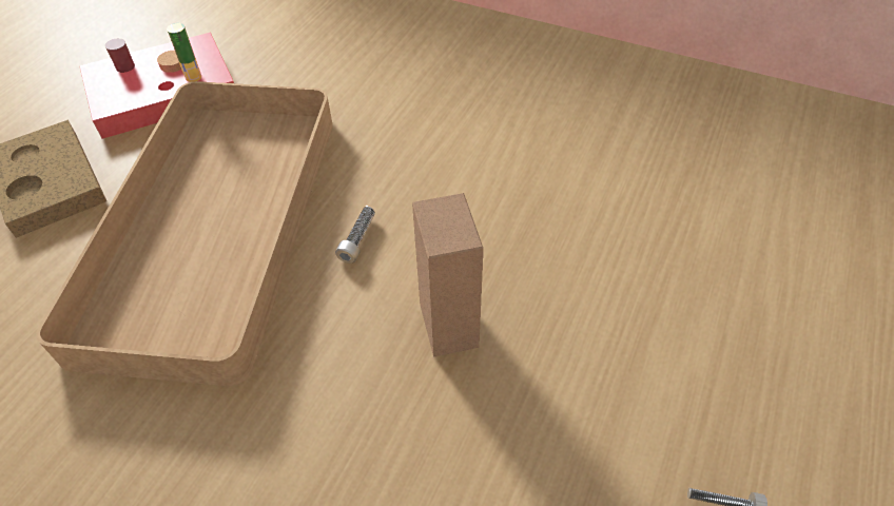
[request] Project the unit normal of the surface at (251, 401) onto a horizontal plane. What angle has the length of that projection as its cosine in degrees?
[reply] 90°.
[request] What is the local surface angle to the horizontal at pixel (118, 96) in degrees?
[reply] 0°.
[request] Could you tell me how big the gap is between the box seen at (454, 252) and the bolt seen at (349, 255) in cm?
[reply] 6 cm.
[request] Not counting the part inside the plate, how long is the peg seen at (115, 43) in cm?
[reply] 2 cm.
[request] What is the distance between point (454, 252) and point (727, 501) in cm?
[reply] 20 cm.
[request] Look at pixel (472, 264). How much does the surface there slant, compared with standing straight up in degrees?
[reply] 0°.
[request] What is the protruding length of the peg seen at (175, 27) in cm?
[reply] 5 cm.
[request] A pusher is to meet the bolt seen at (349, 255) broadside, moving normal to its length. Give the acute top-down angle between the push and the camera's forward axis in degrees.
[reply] 73°.
